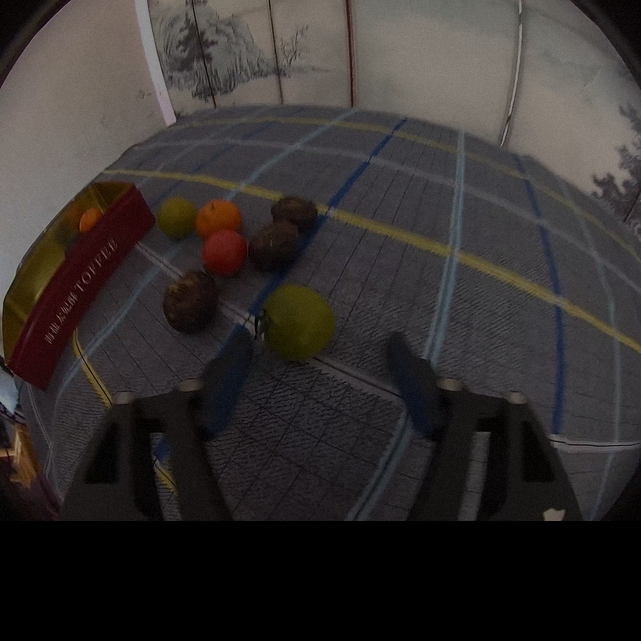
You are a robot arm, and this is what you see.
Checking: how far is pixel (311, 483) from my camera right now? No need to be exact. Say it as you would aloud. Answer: eighty-three millimetres
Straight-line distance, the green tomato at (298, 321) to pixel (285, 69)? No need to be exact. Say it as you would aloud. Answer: one thousand one hundred thirty-three millimetres
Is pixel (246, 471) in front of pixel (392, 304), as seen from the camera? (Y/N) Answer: Y
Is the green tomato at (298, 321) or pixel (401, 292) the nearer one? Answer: the green tomato at (298, 321)
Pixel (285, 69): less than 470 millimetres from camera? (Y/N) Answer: N
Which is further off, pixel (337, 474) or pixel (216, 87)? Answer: pixel (216, 87)
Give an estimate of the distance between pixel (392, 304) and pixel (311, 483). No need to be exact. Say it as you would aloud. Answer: one hundred eight millimetres
